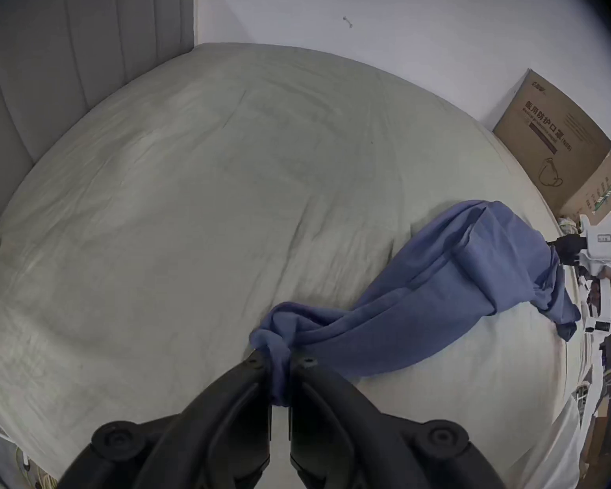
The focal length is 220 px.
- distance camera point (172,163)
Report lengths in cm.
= 19.2
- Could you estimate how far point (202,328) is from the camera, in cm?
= 12.4
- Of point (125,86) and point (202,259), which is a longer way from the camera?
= point (125,86)
